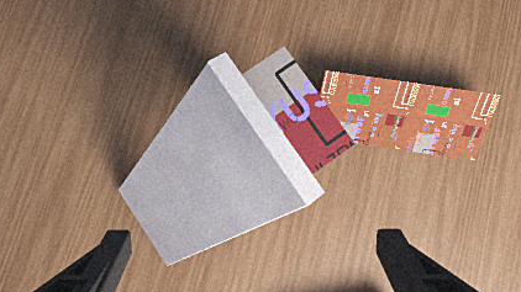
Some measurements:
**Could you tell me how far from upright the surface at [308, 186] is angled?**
about 65°

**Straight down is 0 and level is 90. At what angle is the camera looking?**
about 6°

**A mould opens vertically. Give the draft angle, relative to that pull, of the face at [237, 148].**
about 25°

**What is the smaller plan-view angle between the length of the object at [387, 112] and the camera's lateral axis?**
about 7°

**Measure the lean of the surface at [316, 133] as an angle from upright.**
about 90°

